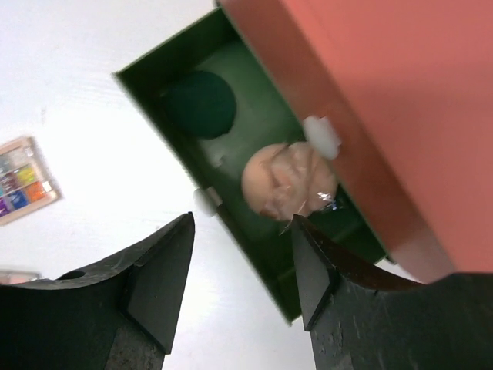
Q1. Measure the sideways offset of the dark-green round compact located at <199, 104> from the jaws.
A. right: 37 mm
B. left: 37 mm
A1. B

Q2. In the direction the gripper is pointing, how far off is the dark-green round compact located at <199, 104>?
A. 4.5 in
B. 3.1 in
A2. A

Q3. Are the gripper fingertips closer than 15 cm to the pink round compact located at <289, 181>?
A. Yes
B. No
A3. A

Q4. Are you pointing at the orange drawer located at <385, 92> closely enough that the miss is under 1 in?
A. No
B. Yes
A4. A

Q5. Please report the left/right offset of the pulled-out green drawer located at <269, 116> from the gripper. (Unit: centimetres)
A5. right: 1.8 cm

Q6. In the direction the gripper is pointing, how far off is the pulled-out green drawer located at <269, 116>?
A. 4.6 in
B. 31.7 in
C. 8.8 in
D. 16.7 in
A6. A

